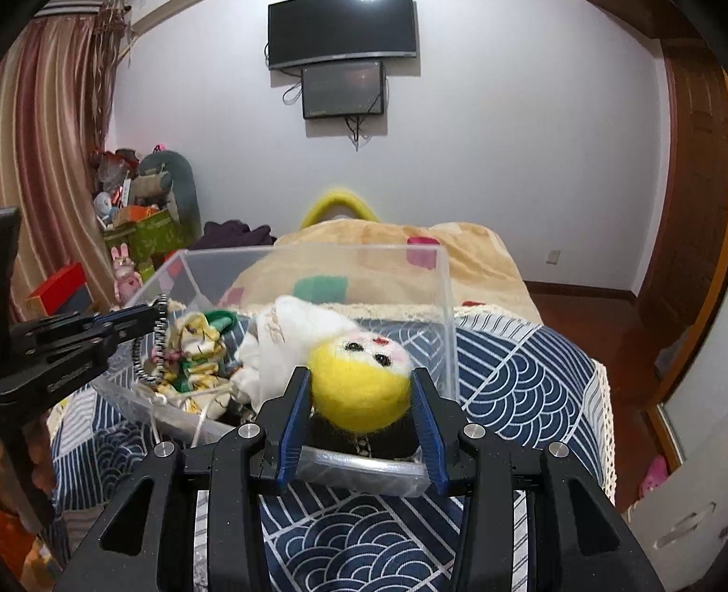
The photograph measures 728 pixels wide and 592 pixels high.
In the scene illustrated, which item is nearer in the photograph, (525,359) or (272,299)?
(525,359)

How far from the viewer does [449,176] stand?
136.0 cm

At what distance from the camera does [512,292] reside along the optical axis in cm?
62.1

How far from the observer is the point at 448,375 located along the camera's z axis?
12.3 cm

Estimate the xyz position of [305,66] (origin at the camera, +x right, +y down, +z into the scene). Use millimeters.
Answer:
(-274, -1120, 1068)

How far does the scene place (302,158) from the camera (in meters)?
1.390

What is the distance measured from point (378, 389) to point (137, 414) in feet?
0.656

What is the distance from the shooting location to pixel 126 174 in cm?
125.6

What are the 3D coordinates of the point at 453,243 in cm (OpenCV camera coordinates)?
(23.0, -13.7, 71.9)

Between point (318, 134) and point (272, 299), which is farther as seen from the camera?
point (318, 134)

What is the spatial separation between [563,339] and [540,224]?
1.521 metres

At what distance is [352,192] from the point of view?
57.77 inches

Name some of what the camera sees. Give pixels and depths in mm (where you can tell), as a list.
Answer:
- beige blanket (390,239)
- blue wave-patterned tablecloth (522,375): 179 mm

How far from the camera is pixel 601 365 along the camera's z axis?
0.211 m

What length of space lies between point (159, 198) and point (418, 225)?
1.531 meters

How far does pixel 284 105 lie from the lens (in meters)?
1.234

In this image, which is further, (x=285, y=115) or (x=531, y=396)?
(x=285, y=115)

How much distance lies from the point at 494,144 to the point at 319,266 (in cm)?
143.2
